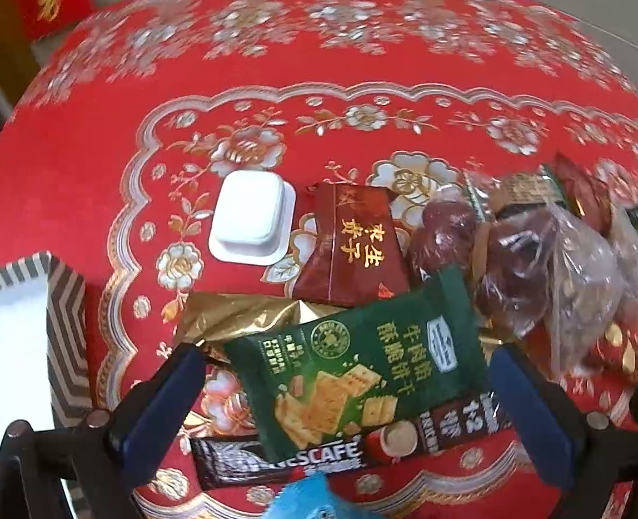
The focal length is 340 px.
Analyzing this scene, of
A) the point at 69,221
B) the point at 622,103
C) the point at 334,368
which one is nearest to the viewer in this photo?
the point at 334,368

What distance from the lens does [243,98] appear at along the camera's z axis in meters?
0.226

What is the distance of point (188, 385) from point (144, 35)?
14.54 inches

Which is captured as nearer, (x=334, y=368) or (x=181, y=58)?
(x=334, y=368)

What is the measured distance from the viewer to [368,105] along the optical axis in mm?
225

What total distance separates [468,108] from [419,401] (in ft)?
0.725

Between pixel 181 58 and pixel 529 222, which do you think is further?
pixel 181 58

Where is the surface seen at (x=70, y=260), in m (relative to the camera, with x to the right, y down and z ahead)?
(-0.157, 0.002, 0.173)

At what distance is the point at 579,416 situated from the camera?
0.059 meters

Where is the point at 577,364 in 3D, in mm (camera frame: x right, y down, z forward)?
(149, 64, 151)

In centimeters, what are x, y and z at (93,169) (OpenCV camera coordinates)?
(-16.5, -6.2, 20.1)

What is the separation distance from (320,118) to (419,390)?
0.180 meters

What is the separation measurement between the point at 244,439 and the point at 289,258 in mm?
92

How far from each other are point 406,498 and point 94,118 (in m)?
0.337

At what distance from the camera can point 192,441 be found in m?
0.134

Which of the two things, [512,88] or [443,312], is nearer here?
[443,312]

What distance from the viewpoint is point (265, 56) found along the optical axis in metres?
0.249

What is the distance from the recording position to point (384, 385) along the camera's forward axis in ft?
0.390

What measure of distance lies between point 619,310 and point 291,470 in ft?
0.676

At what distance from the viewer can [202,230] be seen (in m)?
0.182

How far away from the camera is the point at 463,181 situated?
20.0cm

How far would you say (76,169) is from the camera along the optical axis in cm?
20.2

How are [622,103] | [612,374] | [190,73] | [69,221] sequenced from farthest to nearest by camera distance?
[622,103] > [190,73] > [69,221] > [612,374]
